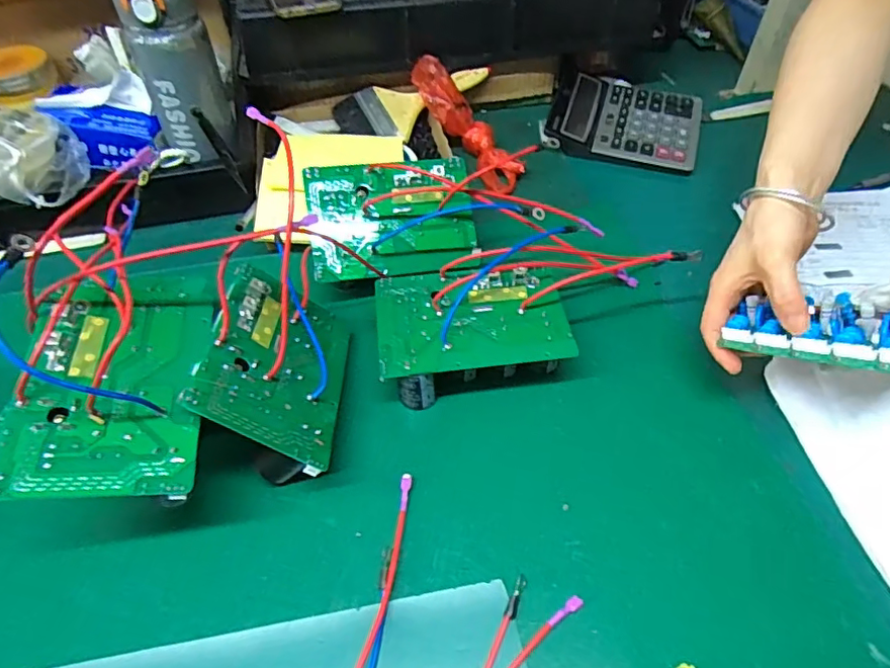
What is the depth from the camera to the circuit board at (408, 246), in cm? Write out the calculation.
Opposite edges: (310, 241), (474, 224)
Real size across the line of sight ≈ 15.9 cm
Size in pixels = √((474 - 310)² + (241 - 224)²) = 165 px
Focal length ≈ 570 px
Depth = focal length · real size / size in pixels = 570 · 15.9 / 165 = 54.9 cm
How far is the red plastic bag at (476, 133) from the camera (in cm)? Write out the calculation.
Opposite edges: (412, 70), (517, 179)
Real size across the line of sight ≈ 18.7 cm
Size in pixels = √((517 - 412)² + (179 - 70)²) = 151 px
Depth = focal length · real size / size in pixels = 570 · 18.7 / 151 = 70.6 cm
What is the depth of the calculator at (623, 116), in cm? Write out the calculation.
Opposite edges: (550, 110), (699, 134)
Real size across the line of sight ≈ 19.8 cm
Size in pixels = √((699 - 550)² + (134 - 110)²) = 151 px
Depth = focal length · real size / size in pixels = 570 · 19.8 / 151 = 74.7 cm
